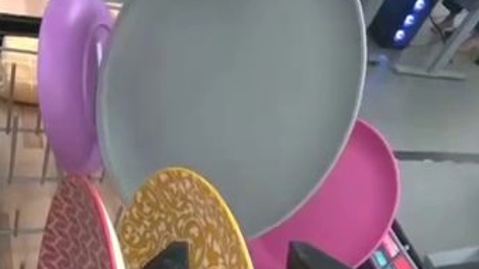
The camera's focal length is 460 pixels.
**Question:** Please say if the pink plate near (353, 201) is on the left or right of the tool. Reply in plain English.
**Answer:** To center on the pink plate near (353, 201), the arm must translate right.

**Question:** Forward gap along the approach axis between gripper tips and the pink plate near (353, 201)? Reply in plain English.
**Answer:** The approach-axis offset between the TCP and the pink plate near (353, 201) is 13.2 inches.

